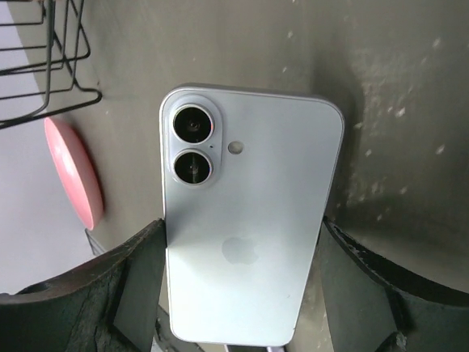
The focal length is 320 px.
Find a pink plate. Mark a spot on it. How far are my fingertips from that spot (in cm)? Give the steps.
Where the fingertips would meet: pixel (245, 227), depth ≈ 14.9 cm
Pink plate: pixel (79, 176), depth ≈ 45.5 cm
Forward = object depth - fingertip depth = 45.5 - 14.9 = 30.6 cm
Right of the fingertips ≈ -24.7 cm
Down from the fingertips ≈ -3.0 cm
Distance = √(forward² + right² + down²) = √(30.6² + (-24.7)² + (-3.0)²) = 39.4 cm
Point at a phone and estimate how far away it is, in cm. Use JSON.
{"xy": [250, 156], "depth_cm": 12.5}
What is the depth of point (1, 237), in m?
0.674
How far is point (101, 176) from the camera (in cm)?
47.2
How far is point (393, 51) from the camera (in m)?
0.104
